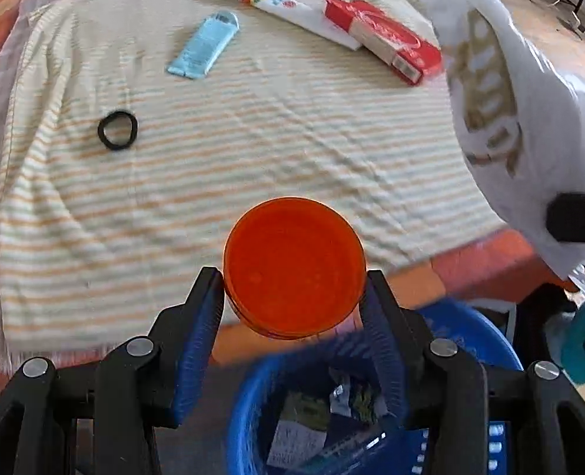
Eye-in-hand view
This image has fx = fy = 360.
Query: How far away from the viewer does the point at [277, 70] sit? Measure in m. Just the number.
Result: 0.310
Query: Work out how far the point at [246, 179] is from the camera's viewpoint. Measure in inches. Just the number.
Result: 9.8
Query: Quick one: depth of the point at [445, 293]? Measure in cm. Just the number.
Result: 23.8
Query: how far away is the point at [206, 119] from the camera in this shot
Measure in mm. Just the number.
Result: 270
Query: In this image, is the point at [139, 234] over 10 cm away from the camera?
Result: Yes.
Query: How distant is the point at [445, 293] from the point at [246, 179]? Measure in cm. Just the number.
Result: 16.1
